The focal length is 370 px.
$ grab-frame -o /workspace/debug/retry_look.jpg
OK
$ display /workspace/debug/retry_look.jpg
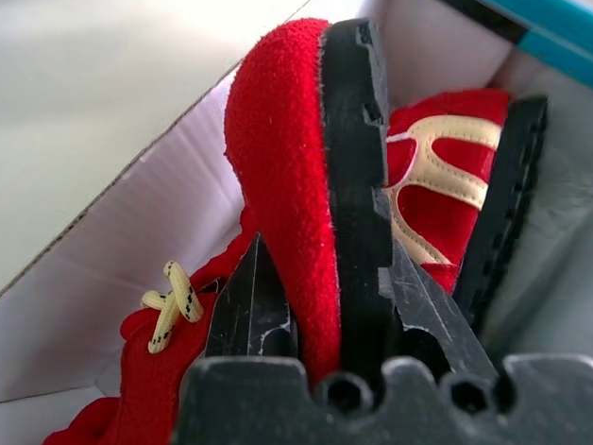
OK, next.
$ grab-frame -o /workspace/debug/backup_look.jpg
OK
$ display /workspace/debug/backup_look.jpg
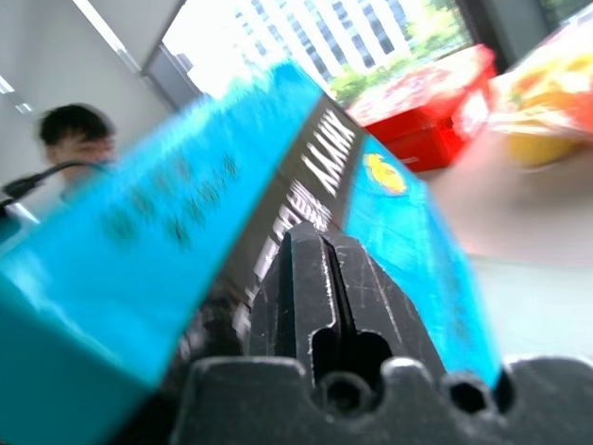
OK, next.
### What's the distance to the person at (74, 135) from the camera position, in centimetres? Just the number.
93.7

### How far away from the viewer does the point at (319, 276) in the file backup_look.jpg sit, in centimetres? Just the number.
7.0

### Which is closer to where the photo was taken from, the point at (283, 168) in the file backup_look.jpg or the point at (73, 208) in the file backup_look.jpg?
point at (73, 208) in the file backup_look.jpg

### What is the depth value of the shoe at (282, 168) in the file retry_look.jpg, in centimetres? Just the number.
6.3

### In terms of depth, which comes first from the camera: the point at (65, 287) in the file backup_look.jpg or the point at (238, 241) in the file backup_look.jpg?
point at (65, 287) in the file backup_look.jpg

